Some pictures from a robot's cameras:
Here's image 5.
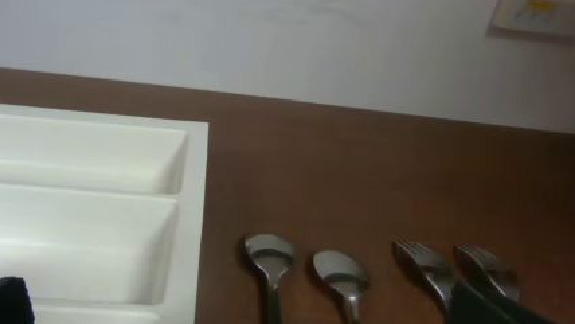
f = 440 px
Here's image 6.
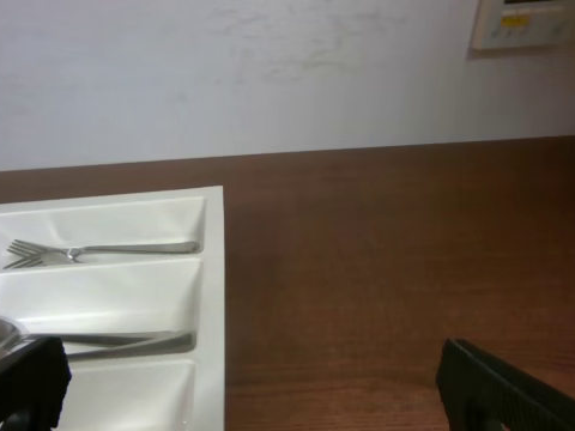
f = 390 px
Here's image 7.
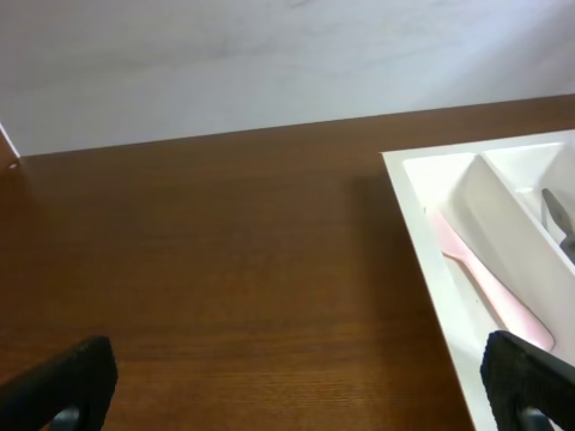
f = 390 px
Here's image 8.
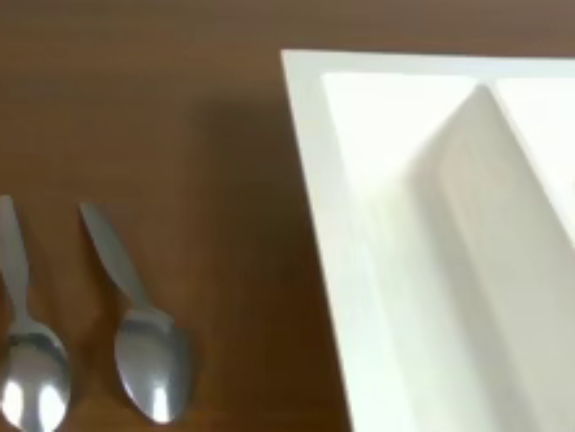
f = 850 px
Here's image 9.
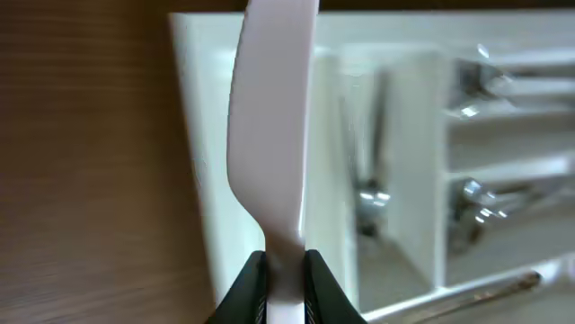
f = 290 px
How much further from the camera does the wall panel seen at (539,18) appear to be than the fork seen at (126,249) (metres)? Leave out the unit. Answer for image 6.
0.167
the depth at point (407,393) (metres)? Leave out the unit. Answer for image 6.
0.271
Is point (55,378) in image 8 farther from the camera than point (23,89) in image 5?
No.
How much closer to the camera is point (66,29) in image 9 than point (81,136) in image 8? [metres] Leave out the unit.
0.232
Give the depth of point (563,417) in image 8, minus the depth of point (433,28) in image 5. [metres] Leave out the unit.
-0.313
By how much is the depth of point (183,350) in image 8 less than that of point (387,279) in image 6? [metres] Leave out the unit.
0.071
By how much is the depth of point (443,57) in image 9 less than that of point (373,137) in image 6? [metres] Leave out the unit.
0.416
